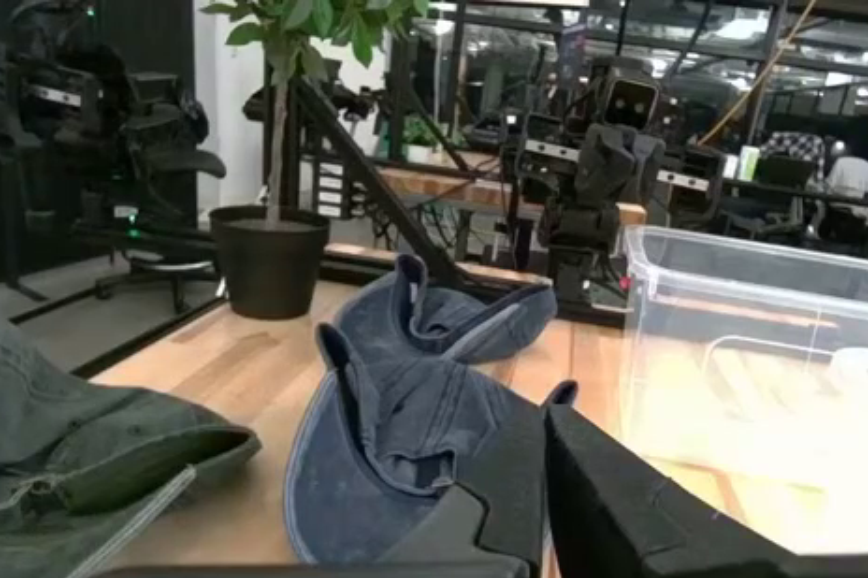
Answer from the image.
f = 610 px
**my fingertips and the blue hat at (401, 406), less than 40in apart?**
yep

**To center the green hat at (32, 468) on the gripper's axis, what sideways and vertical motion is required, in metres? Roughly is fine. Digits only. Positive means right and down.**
[-0.27, 0.13]

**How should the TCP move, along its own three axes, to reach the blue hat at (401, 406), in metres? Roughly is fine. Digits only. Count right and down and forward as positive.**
[-0.09, 0.16, 0.33]

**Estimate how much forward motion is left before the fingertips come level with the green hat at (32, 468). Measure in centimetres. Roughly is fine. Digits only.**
20

